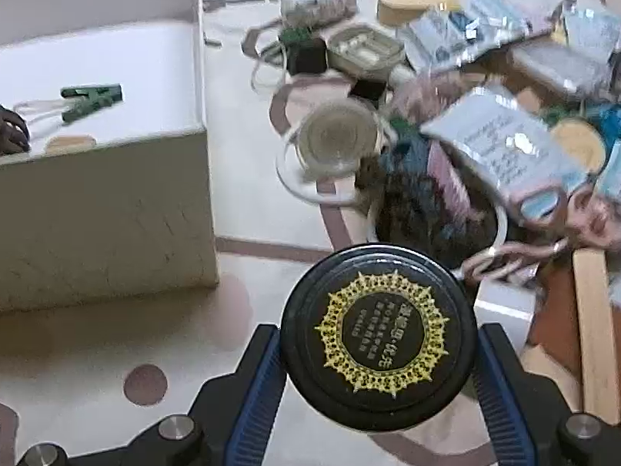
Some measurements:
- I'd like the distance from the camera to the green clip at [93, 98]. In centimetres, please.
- 30.4 cm
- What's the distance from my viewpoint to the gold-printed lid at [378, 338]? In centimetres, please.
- 11.0 cm
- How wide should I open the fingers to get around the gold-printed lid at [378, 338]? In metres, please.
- 0.048 m
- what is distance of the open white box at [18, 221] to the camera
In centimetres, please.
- 15.7 cm
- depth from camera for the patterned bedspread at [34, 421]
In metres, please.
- 0.173 m
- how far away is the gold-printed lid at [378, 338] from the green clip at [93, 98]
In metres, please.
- 0.313 m
